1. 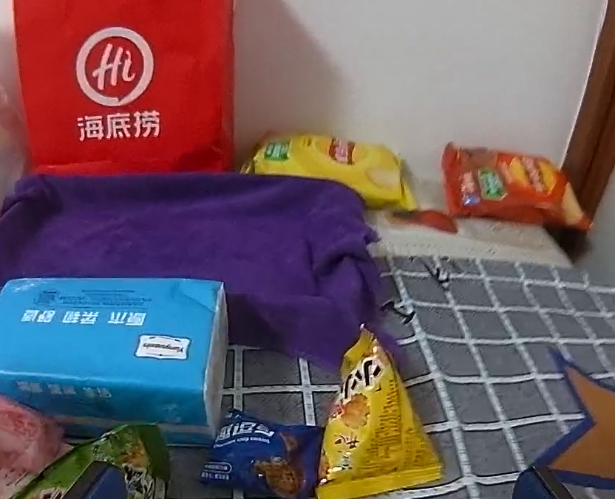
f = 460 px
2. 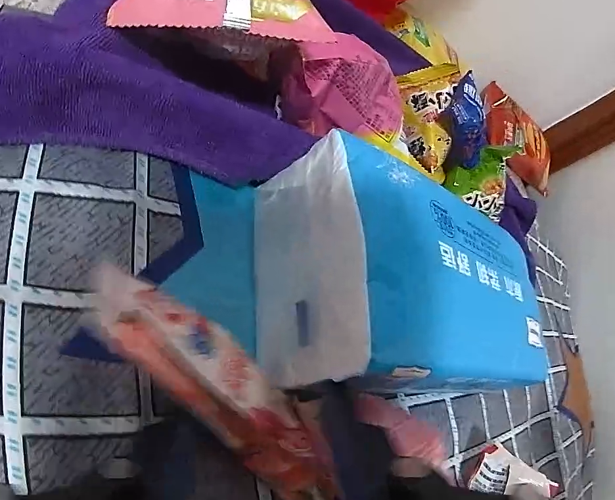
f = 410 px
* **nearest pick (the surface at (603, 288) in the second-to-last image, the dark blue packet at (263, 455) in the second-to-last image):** the dark blue packet at (263, 455) in the second-to-last image
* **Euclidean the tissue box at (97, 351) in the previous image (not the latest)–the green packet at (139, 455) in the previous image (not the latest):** 6.4 centimetres
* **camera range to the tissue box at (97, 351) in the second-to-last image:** 21.2 centimetres
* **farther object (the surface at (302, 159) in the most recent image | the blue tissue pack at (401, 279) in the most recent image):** the surface at (302, 159) in the most recent image
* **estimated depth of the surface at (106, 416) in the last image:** 10.0 centimetres
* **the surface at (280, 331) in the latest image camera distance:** 13.8 centimetres
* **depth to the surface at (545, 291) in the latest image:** 41.2 centimetres
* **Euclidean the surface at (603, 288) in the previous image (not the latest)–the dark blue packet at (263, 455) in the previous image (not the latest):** 39.2 centimetres
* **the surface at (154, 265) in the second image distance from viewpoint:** 13.1 centimetres
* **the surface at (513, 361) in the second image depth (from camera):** 16.0 centimetres
